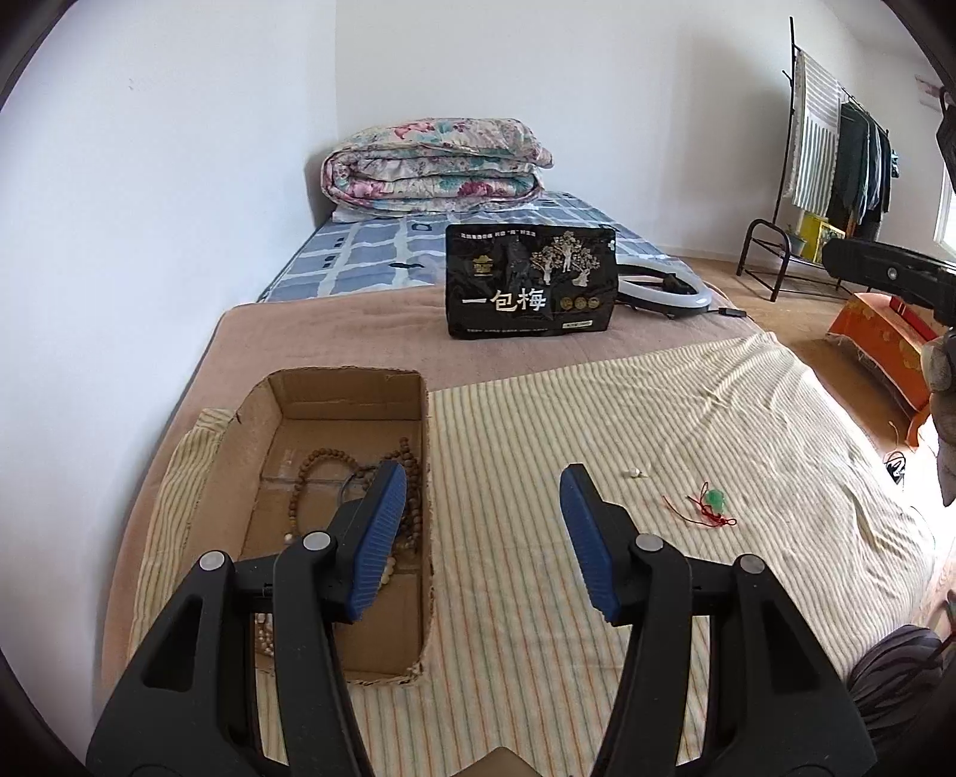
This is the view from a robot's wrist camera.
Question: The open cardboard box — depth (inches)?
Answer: around 14.0 in

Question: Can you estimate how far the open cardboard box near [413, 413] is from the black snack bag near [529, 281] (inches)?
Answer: around 9.3 in

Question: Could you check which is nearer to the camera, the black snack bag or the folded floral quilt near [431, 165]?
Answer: the black snack bag

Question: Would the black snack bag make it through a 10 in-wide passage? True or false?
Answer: true

